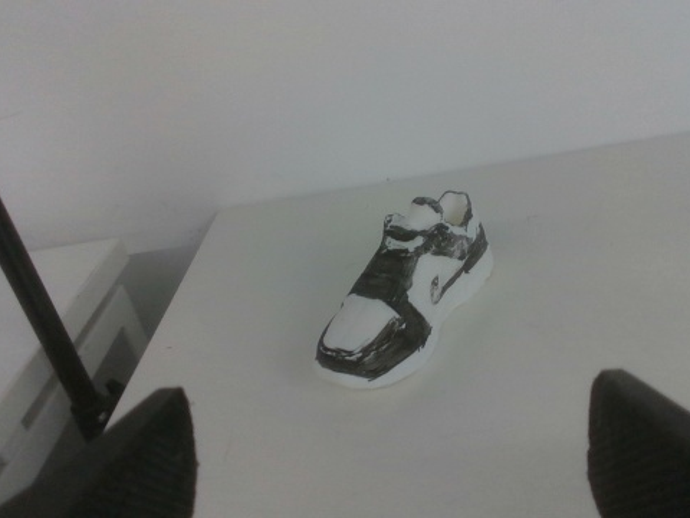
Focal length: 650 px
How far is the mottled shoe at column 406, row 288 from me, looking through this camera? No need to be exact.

around 0.38 meters

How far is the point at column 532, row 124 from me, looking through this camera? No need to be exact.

around 0.61 meters

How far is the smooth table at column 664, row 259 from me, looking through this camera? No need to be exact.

around 0.43 meters

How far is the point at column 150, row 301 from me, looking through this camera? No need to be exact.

around 0.75 meters

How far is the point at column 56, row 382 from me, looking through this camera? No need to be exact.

around 0.51 meters

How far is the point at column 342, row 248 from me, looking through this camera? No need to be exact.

around 0.55 meters

